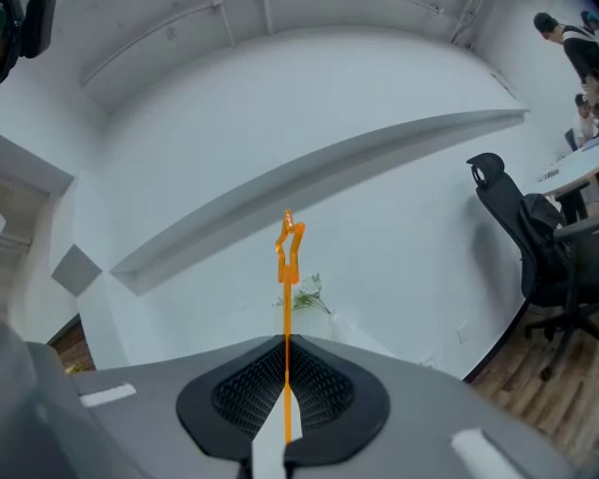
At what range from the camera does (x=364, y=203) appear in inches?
31.44

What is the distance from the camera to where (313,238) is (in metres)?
0.76

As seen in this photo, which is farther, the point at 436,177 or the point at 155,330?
the point at 436,177

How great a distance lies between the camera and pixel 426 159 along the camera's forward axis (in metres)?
0.86

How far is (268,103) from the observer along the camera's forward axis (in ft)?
2.48

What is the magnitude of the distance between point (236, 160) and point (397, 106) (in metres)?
0.89

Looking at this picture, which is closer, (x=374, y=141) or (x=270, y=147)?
(x=270, y=147)

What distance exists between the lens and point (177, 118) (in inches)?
29.82

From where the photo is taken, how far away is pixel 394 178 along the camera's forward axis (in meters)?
0.83

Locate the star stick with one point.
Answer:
(289,306)

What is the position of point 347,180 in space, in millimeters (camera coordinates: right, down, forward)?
(237, -291, 826)

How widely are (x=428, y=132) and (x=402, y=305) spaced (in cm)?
108.0

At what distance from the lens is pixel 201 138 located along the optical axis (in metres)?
0.71

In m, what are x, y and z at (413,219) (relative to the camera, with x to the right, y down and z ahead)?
(0.564, -0.105, 0.779)

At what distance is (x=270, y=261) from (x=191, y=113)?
955 mm

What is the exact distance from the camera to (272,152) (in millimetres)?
677

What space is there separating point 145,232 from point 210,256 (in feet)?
1.07

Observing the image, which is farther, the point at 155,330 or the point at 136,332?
the point at 155,330
